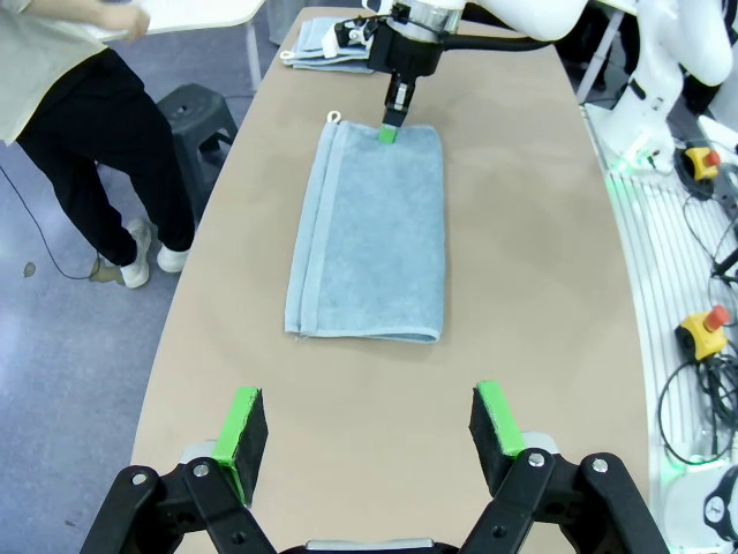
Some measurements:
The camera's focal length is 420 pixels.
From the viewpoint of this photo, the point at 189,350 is 0.442 m away.
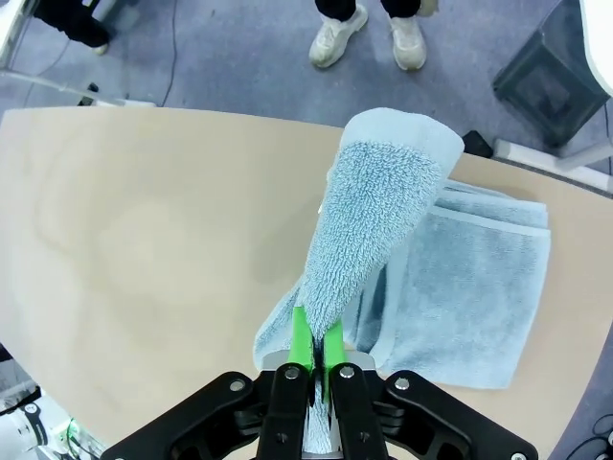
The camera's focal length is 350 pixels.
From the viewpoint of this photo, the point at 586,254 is 0.264 m away.
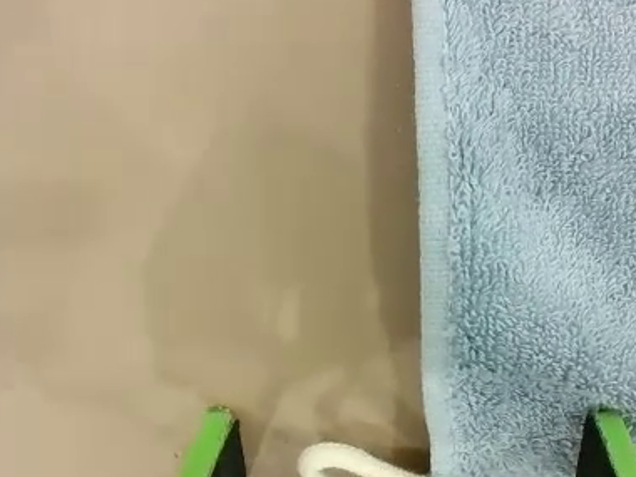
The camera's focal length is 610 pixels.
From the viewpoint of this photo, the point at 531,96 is 0.115 m away.
